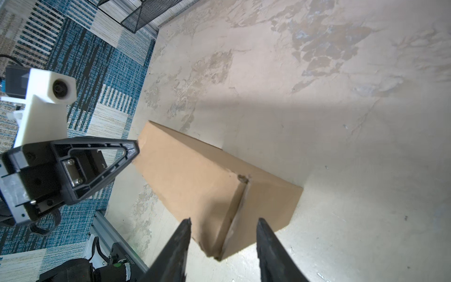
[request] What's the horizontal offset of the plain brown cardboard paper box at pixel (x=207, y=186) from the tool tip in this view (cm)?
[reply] left 0.9
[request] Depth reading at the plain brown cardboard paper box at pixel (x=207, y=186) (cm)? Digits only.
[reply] 11.0
